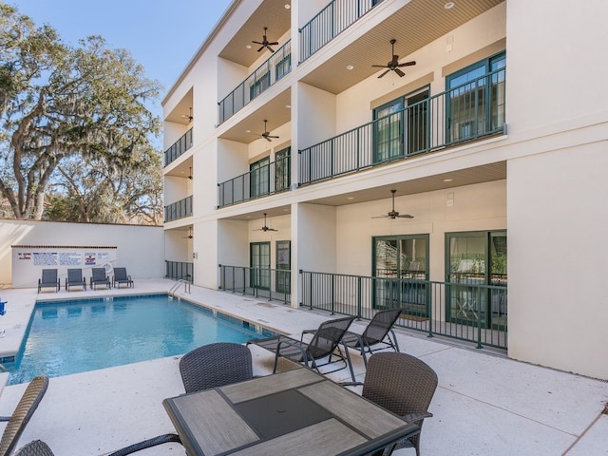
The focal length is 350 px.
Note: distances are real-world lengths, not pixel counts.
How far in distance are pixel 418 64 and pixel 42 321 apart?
1167cm

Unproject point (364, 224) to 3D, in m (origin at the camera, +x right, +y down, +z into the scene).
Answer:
(1.67, -0.09, 9.60)

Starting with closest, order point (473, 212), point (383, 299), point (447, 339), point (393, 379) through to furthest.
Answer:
1. point (393, 379)
2. point (447, 339)
3. point (473, 212)
4. point (383, 299)

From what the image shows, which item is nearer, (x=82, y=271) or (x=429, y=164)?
(x=429, y=164)

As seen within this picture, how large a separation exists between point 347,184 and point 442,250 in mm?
2602

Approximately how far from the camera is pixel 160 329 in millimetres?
8570

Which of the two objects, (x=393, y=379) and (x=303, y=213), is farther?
(x=303, y=213)

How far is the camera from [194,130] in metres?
15.7

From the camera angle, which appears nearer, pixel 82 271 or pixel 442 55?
pixel 442 55

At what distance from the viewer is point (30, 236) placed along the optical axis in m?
15.5

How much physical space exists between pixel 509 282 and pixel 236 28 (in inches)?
465

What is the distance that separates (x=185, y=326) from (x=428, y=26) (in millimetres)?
8881

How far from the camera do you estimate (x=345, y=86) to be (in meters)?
9.75

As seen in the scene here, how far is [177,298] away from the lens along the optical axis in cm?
1252

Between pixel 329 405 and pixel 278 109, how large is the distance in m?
10.1

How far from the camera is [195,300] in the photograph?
36.1 feet

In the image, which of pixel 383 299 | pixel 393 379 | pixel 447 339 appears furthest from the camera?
pixel 383 299

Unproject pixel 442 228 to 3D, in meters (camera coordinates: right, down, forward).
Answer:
(3.11, 0.01, 7.79)

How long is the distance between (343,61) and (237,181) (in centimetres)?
675

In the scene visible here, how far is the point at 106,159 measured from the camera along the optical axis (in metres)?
18.5

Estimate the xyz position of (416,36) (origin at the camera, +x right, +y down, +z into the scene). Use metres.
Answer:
(2.42, -4.12, 7.46)

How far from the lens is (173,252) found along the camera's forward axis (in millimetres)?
19375

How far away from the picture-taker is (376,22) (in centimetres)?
704
